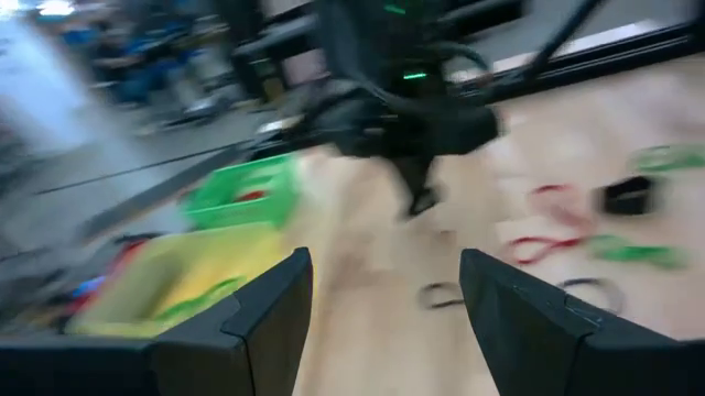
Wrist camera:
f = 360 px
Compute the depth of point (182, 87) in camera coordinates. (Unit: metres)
4.381 m, roughly.

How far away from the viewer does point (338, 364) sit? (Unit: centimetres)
Close to 29.6 cm.

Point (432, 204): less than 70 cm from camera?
Yes.

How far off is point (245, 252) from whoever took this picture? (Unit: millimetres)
Somewhere near 415 mm.

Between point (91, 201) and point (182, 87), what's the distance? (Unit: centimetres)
roughly 174.6 cm

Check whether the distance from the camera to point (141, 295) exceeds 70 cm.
No.

